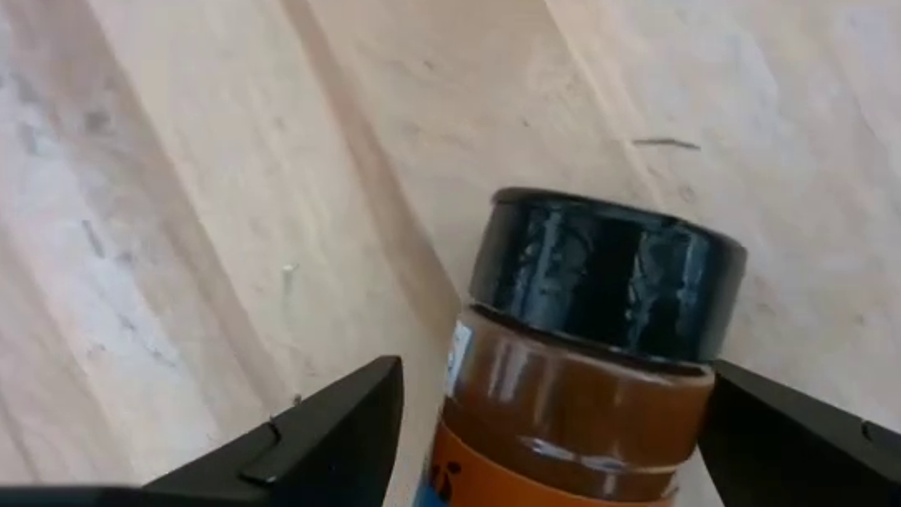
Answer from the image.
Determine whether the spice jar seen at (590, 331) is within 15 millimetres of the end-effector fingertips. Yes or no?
No
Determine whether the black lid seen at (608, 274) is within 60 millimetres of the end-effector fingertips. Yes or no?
Yes
